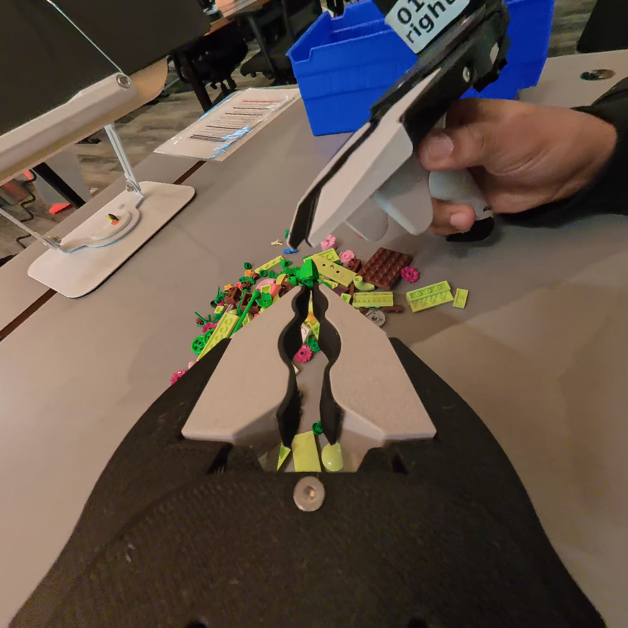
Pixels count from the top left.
Question: Depth reading at the point at (255, 95) (mm)?
Answer: ~600 mm

Question: I need to know which of the point at (123, 361) and the point at (496, 627) is farther from the camera.
Answer: The point at (123, 361)

Question: Out of the point at (539, 380) and the point at (553, 256), which is closer in?
Answer: The point at (539, 380)

Question: Q: distance between the point at (255, 95) and the point at (496, 627) (mm)?
Answer: ~796 mm

Question: camera to the point at (316, 346) distance pls
Use mm.
Answer: ~207 mm

Question: From where this photo was taken, how far away is the point at (223, 208) (mm)?
Answer: ~362 mm

